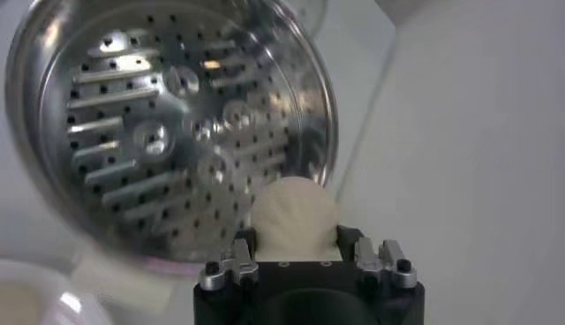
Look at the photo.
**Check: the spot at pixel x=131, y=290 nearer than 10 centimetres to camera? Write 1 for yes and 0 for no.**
0

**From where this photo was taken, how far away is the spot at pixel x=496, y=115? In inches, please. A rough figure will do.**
Close to 17 inches.

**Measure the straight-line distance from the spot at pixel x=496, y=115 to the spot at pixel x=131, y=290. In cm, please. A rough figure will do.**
roughly 53 centimetres

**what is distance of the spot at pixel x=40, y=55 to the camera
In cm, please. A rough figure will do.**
23 centimetres.

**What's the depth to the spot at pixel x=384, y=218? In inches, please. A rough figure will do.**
Estimated at 20 inches.

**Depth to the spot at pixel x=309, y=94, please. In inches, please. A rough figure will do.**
Estimated at 14 inches.

